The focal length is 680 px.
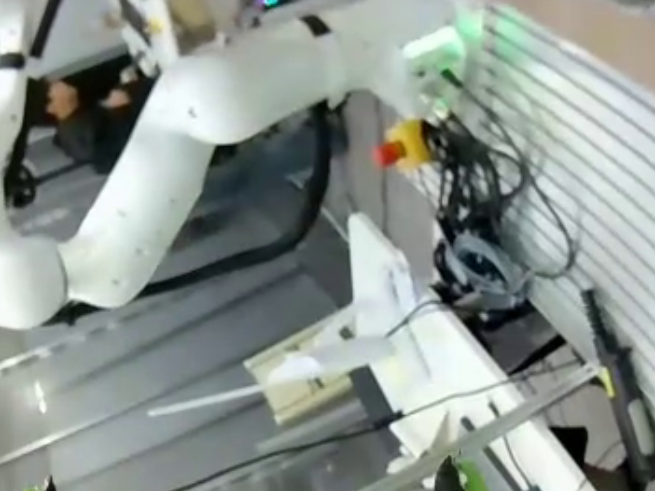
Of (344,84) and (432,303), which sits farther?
(432,303)

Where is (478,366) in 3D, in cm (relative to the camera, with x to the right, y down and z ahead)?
(22.3, 17.2, 97.2)

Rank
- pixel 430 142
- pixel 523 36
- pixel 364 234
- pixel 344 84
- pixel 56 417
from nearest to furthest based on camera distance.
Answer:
pixel 523 36 < pixel 344 84 < pixel 430 142 < pixel 364 234 < pixel 56 417

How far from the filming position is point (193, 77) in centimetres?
77.9

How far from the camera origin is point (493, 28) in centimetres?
81.2

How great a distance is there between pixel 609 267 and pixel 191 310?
3260 mm

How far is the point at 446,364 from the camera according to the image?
107.3cm

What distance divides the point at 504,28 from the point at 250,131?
1.100 ft

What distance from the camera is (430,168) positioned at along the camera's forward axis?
1.11 m

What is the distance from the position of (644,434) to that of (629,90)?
42.4cm

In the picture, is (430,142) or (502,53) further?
(430,142)

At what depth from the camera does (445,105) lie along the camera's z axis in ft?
3.00

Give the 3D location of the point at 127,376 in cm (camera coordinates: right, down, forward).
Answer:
(-106.0, 69.4, 348.9)

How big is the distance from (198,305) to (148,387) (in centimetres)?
62.1

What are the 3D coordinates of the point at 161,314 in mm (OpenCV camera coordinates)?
(-949, 392, 3823)

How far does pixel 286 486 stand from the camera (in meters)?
3.18

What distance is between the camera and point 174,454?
10.204 ft

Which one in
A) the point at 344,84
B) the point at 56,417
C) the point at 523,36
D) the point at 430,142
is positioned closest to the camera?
the point at 523,36

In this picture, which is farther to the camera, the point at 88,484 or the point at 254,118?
the point at 88,484

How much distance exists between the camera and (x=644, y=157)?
26.15 inches

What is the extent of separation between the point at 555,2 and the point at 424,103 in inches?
17.07

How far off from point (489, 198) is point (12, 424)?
3.10m

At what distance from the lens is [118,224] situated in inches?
31.94
